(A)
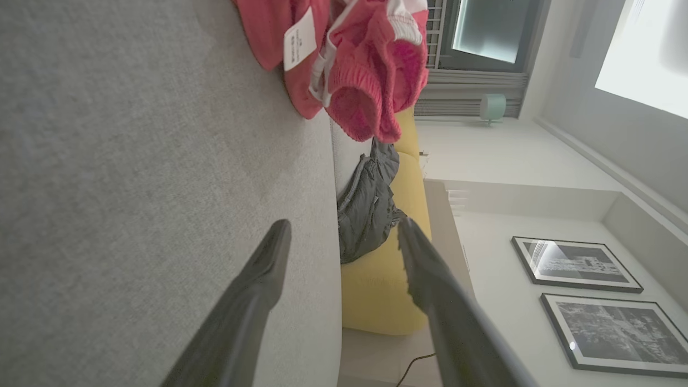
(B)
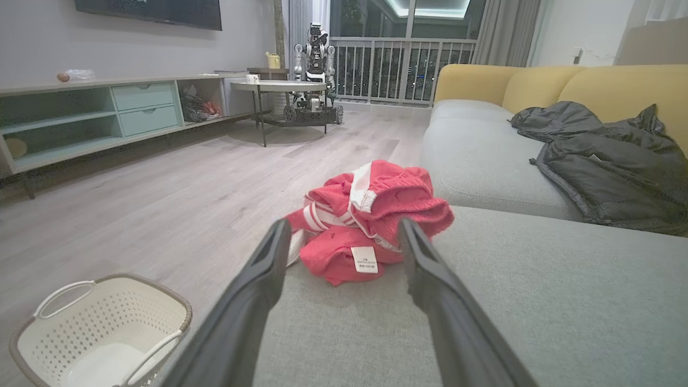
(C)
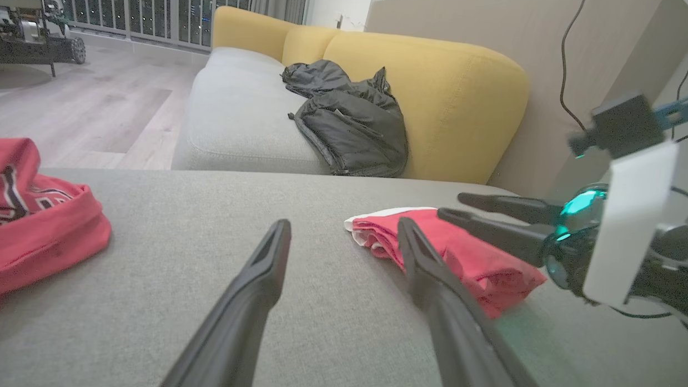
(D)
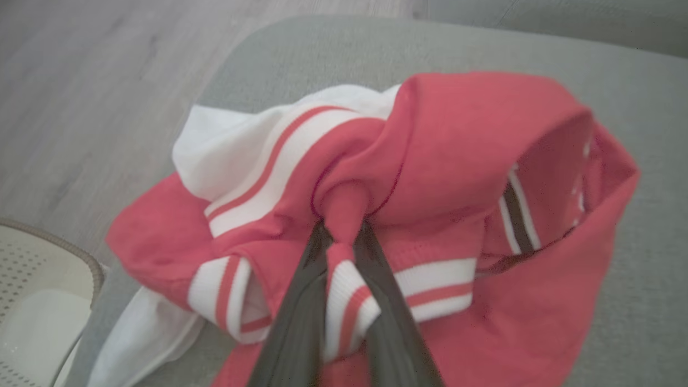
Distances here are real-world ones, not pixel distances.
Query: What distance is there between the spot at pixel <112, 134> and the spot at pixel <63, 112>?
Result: 7.5in
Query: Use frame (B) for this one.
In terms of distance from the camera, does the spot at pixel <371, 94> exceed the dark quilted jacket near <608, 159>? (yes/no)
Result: yes
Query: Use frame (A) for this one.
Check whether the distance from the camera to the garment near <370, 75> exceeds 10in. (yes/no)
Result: no
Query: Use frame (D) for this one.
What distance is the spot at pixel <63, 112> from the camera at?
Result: 26.3in
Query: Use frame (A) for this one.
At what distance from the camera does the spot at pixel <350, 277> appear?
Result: 34.7in
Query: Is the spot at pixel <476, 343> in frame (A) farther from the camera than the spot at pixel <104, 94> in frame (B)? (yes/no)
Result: no
